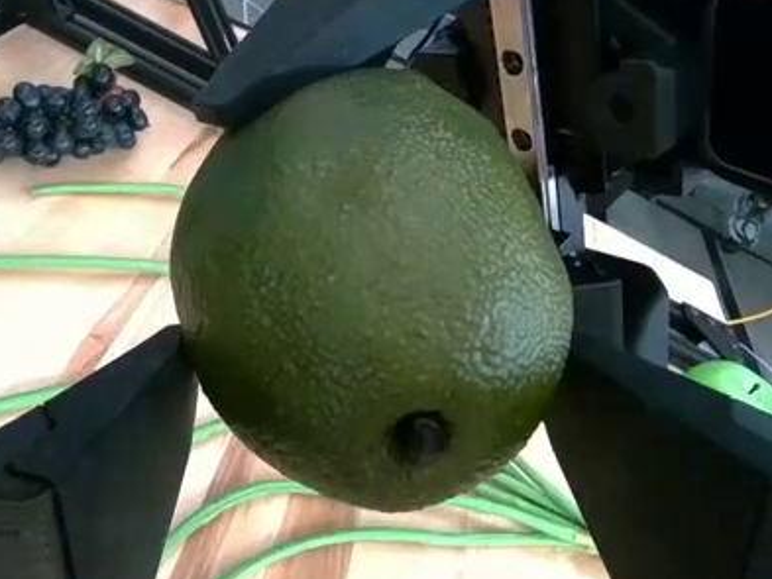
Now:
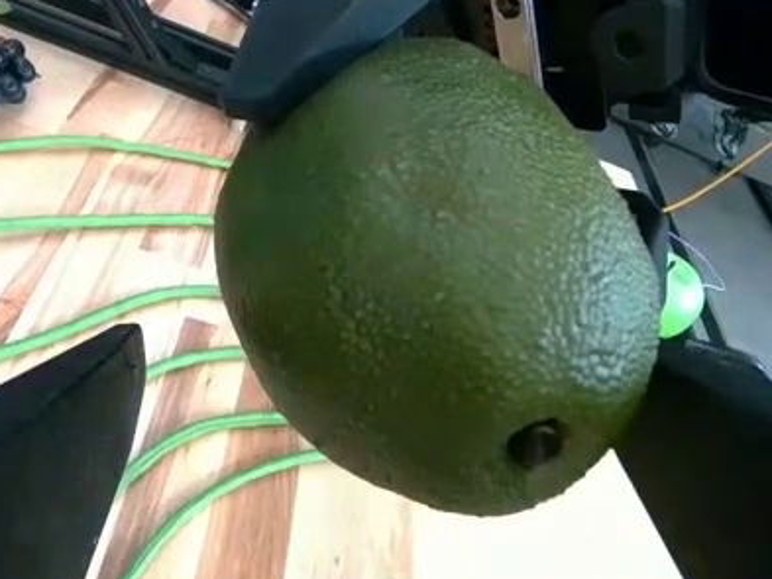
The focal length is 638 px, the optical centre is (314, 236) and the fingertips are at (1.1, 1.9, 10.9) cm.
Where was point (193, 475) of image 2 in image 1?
[251, 536]
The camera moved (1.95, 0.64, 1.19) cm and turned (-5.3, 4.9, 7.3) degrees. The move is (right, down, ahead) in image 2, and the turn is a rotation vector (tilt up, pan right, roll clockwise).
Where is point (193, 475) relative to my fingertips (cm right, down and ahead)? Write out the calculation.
In image 1: (251, 536)
Lens distortion: small
With the camera's turn undone = (251, 536) rotated by (5.3, -4.9, -7.3) degrees = (233, 478)
Disparity in x = 233 - 193 = 40 px
Pixels from centre = 233 - 314 = -81 px
Depth = (focal length · move right - pixels from centre · move ahead) / disparity = (638 · 1.95 - (-81) · 1.19) / 40 = (1244.1 - (-96.39)) / 40 = 1340.49 / 40 = 33.5 cm
Right of the camera ≈ -6.4 cm
Down from the camera ≈ 12.7 cm
Offset = (right, down, depth) - fingertips = (-6.4, 12.7, 33.5) - (1.1, 1.9, 10.9) = (-7.5, 10.8, 22.6) cm
Would closing now pinch that exact spot? no
